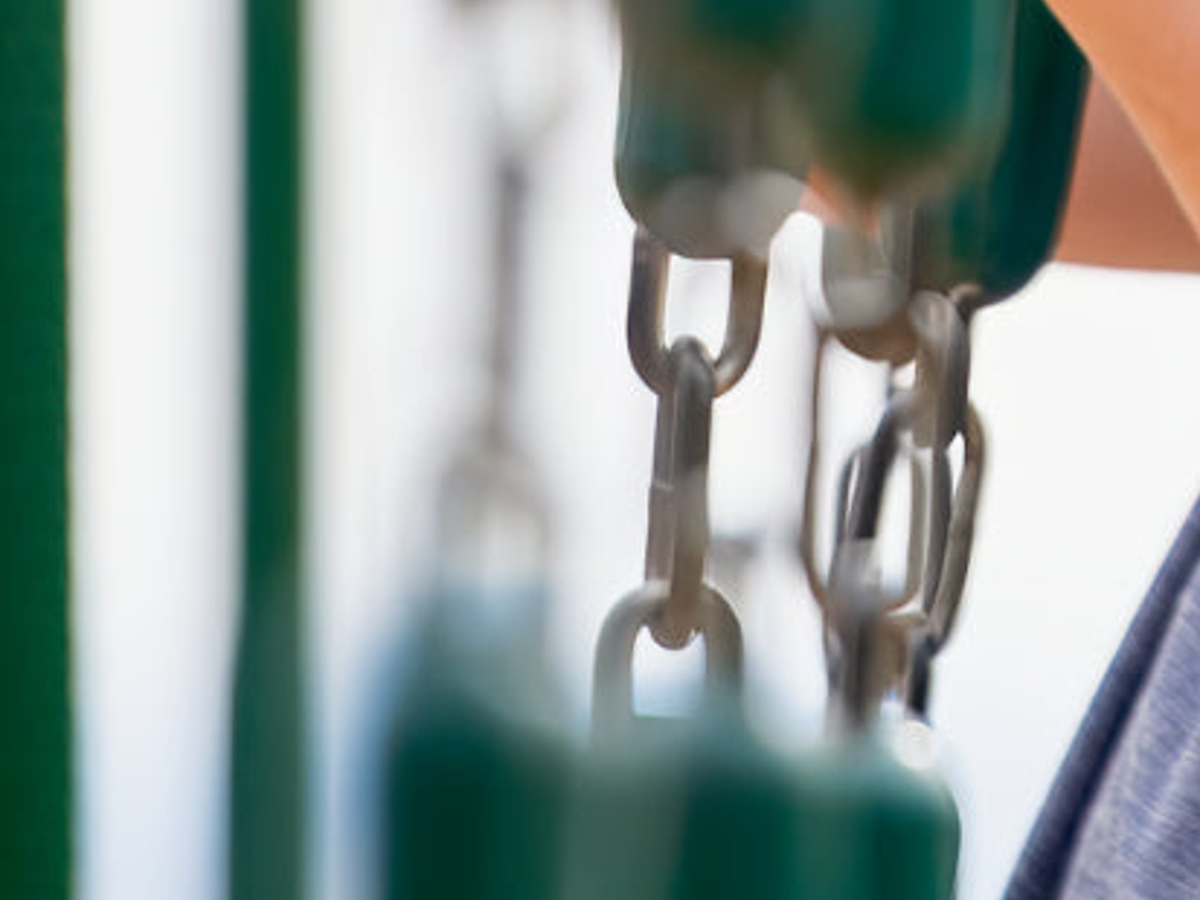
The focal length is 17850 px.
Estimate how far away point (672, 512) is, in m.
2.69
